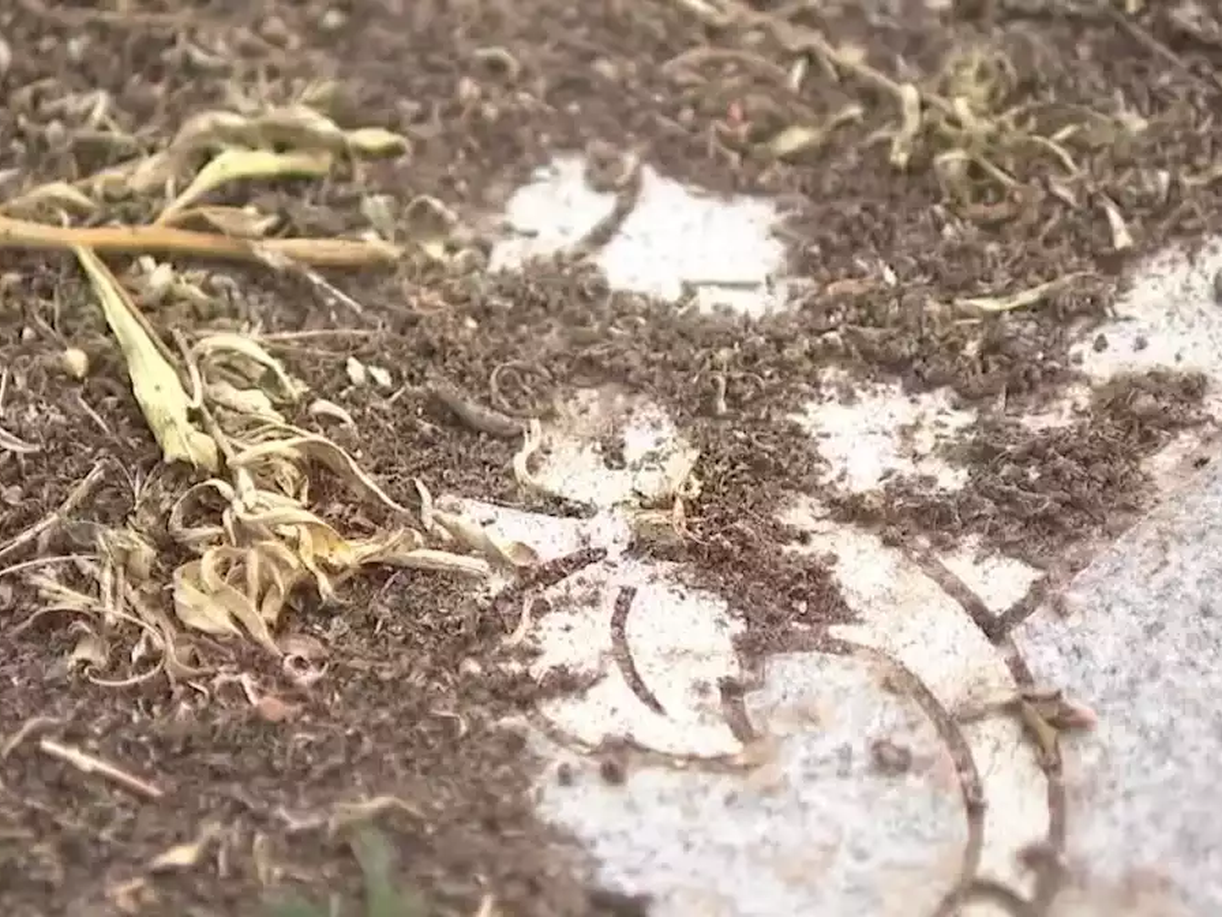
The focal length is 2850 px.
Between the yellow dried leaf seen at (152, 373) and the twig seen at (124, 242), what's the distance? Use meters. Tell me briefly. About 0.032 meters apart.
depth of the yellow dried leaf seen at (152, 373)
Use meters. Tell me briefly. 0.446 meters from the camera.
